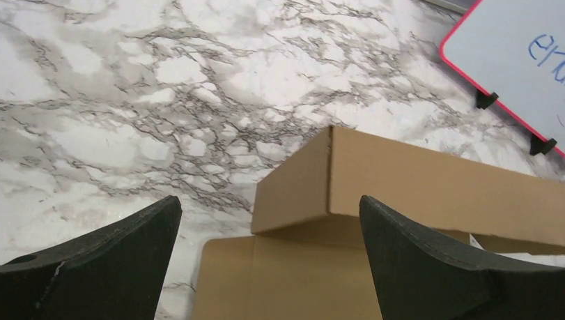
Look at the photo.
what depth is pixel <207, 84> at 37.3 centimeters
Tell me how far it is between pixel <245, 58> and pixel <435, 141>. 32.7 centimeters
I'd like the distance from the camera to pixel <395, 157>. 21.0 centimeters
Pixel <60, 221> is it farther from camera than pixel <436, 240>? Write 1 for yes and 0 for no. 1
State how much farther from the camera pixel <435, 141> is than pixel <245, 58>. 8.6 centimeters
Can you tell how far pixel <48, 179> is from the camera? 28.8 centimeters
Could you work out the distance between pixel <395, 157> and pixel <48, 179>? 31.5 centimeters
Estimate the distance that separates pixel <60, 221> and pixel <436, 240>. 32.3 centimeters
